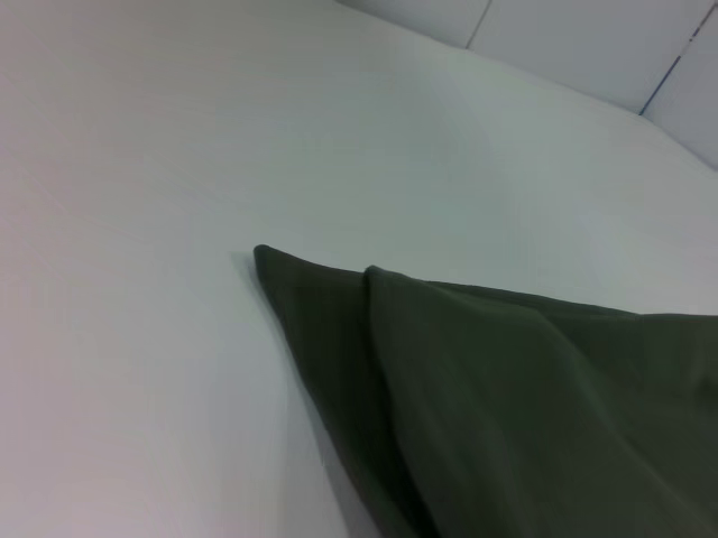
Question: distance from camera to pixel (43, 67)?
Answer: approx. 417 mm

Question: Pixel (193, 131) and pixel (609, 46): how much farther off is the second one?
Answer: approx. 645 mm

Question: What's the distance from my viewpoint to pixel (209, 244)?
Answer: approx. 336 mm

